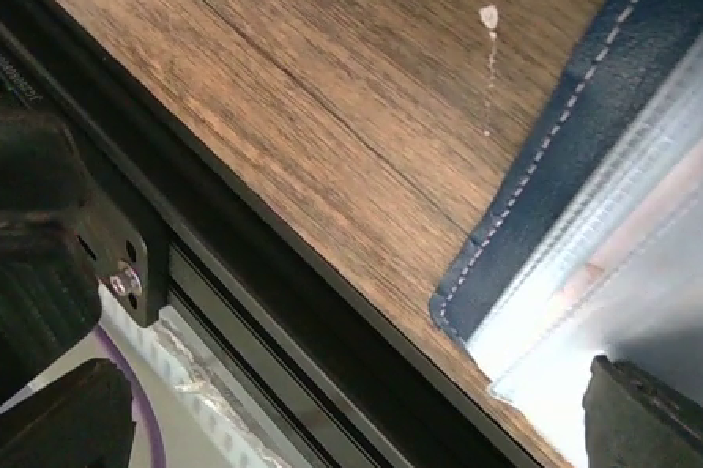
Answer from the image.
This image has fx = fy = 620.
[request] Tell me the horizontal and vertical moves to align the end effector with the black frame rail near (405, 448).
[1] 0.6 inches to the right, then 2.9 inches up [2] 0.6 inches to the right, then 2.9 inches down
[reply] 2
[request] By how much should the gripper move forward to bring its tips level with the black frame rail near (405, 448)?
[1] 2.1 inches [2] 1.4 inches
[reply] 1
